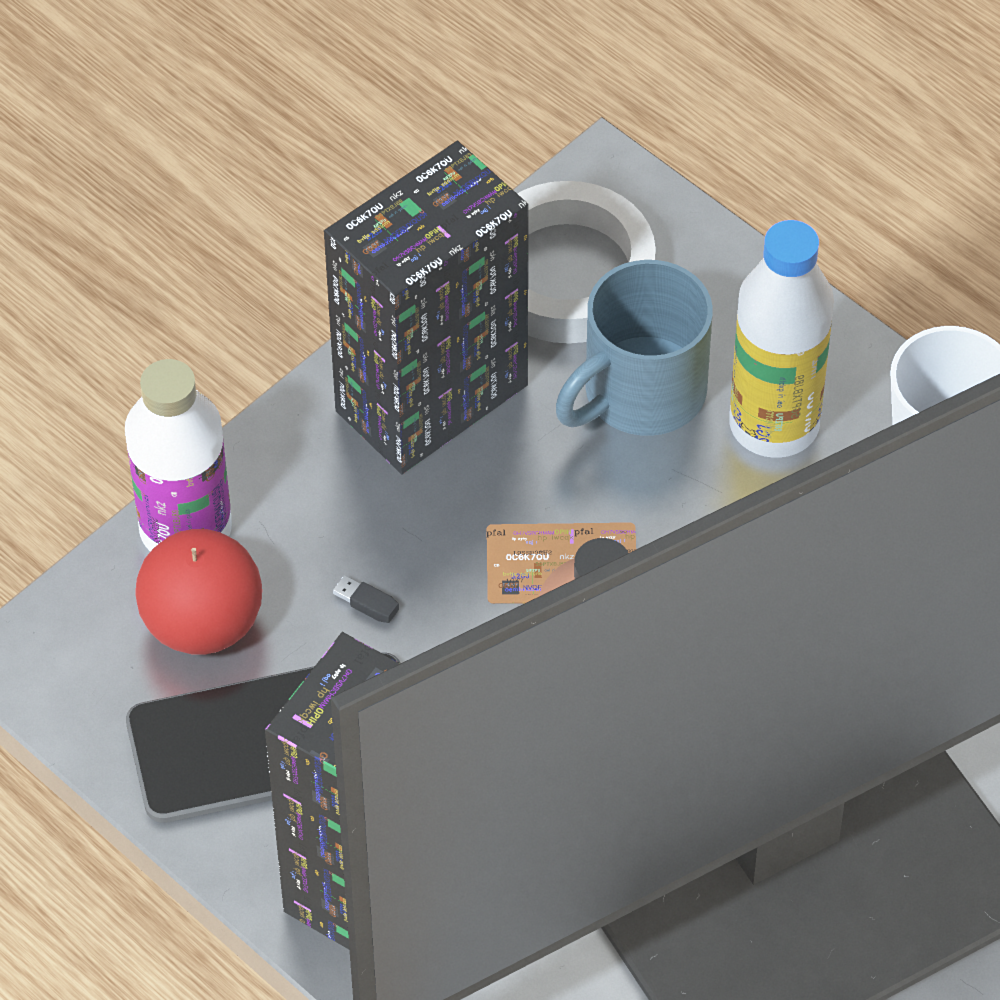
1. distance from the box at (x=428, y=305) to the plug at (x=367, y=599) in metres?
0.18 metres
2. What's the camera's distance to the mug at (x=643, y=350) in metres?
2.32 metres
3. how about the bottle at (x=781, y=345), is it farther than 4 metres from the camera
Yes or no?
no
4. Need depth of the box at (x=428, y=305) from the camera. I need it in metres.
2.16 metres
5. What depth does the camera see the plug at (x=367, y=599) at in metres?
2.22 metres
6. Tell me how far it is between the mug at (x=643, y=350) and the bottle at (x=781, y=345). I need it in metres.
0.15 metres
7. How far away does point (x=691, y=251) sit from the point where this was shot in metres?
2.37 metres
